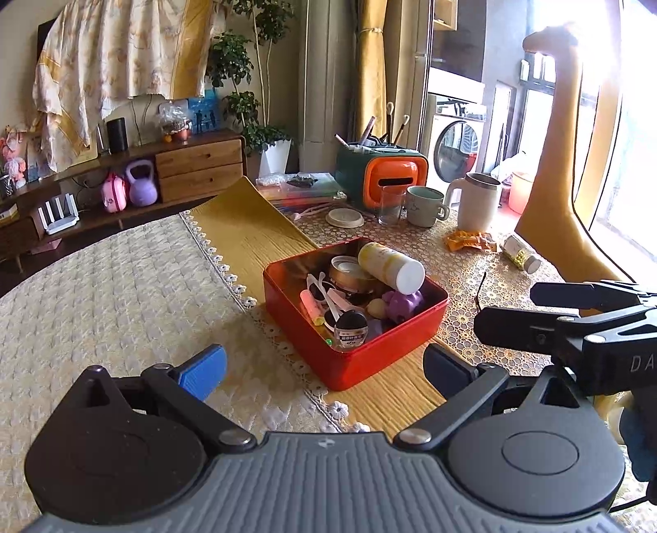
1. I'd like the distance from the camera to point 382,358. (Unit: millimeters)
335 millimeters
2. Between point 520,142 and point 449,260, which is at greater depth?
point 520,142
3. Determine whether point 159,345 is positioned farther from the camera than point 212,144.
no
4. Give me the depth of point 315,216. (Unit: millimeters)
690 millimeters
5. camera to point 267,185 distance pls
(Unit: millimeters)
709 millimeters
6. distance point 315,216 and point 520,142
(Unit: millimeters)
2817 millimeters
